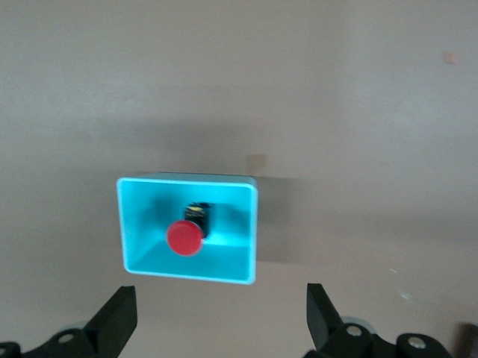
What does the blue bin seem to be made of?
It seems to be made of plastic.

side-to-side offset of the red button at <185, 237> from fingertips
left by 0.046 m

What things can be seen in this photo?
A blue bin holding a red-and-black object, a plain greyish surface, and black gripper fingers at the bottom edge.

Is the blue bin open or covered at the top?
It is open at the top.

